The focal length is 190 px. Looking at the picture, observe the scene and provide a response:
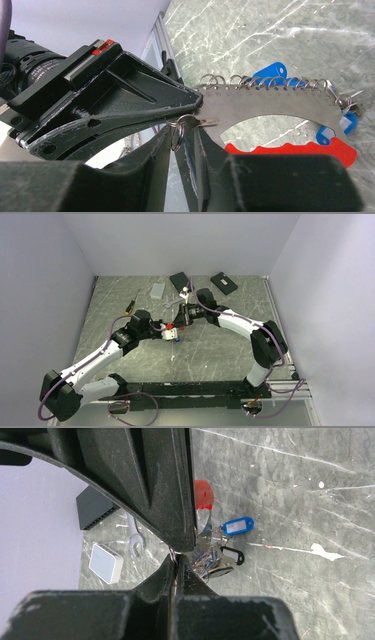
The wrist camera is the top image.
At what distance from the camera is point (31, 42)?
0.206 meters

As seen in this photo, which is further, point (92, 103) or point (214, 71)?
point (214, 71)

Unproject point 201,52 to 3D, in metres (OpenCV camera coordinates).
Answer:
(0.024, -0.120, 0.438)

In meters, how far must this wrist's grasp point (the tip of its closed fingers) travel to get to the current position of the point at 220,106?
0.037

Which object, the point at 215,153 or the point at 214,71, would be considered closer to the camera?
the point at 215,153

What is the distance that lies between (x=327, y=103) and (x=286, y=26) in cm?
13.4

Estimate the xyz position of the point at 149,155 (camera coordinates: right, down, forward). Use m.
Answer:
(-0.019, 0.022, 0.085)

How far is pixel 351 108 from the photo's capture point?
0.201 m

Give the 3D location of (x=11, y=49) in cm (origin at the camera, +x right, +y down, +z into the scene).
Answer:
(-17.0, -5.3, 17.9)

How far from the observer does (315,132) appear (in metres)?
0.233

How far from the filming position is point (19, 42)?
7.51 inches

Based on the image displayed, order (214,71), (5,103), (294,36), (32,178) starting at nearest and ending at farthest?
(32,178), (5,103), (294,36), (214,71)

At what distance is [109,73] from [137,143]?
2.129ft

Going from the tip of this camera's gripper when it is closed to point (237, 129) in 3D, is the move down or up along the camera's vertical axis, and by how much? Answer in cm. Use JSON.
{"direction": "down", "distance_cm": 2.4}

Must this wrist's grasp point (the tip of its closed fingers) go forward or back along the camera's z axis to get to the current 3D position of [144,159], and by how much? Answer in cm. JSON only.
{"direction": "back", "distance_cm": 6.9}

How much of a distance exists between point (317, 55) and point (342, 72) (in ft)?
0.120

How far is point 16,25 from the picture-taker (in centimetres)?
53.6

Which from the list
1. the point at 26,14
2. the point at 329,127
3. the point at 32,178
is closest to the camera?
the point at 32,178

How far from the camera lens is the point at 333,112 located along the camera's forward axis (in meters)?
0.188

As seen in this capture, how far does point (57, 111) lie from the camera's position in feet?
0.440

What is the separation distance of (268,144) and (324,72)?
0.123m

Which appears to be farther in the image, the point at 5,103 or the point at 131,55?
the point at 131,55

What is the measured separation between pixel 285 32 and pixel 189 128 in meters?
0.220

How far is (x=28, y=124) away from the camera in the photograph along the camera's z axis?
0.130 meters

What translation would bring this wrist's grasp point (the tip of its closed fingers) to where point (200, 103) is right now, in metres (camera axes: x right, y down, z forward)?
(0.014, -0.020, 0.001)

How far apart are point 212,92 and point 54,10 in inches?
23.80

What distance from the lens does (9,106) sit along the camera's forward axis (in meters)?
0.121
